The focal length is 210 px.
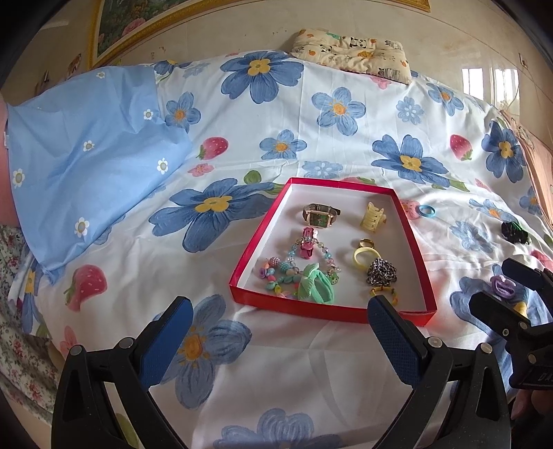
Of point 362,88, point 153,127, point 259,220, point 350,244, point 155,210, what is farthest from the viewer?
point 153,127

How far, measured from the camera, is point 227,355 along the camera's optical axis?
178mm

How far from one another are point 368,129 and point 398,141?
0.381ft

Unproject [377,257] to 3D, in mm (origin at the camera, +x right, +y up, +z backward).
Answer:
(127, -27, -258)

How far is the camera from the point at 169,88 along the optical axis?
23.60 inches

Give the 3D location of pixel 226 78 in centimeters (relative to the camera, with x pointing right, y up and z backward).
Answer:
(-18.5, 53.9, -56.5)

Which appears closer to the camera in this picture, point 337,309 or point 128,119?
point 337,309

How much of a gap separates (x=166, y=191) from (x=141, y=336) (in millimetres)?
557

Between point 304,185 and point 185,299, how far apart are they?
36.9cm

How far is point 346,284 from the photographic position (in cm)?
23.2

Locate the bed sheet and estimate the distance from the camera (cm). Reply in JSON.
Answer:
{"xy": [242, 145], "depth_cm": 65.8}

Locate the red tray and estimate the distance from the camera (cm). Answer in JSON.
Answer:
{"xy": [254, 238], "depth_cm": 26.8}

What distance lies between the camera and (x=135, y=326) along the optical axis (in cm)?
21.0

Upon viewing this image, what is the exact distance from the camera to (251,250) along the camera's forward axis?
260 mm

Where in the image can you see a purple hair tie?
[503, 287]

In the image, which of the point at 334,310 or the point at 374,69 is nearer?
the point at 334,310

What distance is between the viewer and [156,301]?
0.807ft

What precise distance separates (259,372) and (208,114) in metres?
0.77

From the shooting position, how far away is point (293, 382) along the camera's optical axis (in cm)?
14.8

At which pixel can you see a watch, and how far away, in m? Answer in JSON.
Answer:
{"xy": [320, 214], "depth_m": 0.317}

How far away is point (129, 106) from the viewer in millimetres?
535
